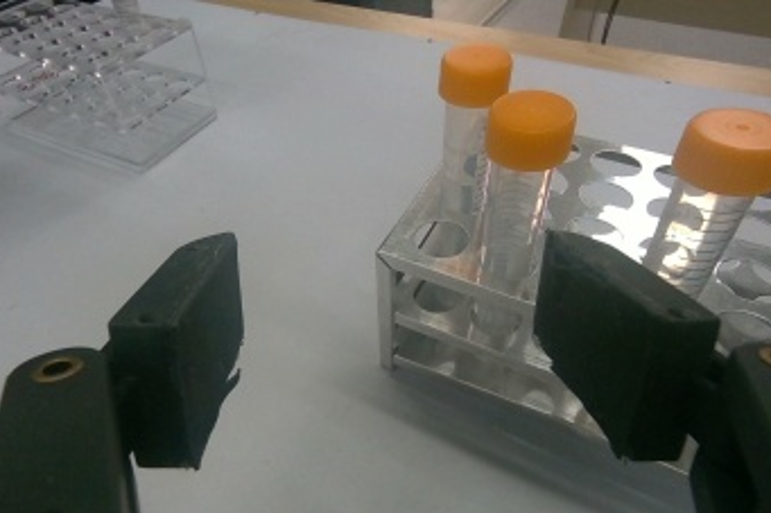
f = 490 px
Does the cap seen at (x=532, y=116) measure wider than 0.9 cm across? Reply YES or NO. YES
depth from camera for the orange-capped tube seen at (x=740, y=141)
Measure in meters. Approximately 0.103 m.
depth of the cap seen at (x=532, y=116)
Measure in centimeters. About 11.7 cm.
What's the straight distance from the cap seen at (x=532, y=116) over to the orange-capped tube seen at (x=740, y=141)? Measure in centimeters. The distance is about 4.3 cm.
